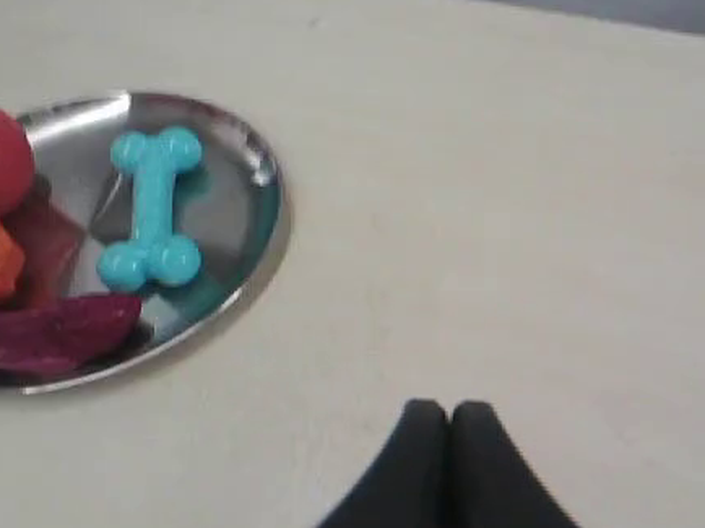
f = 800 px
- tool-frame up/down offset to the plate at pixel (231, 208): down: 0.083 m
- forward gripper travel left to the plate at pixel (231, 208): 0.415 m
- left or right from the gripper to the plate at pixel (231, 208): left
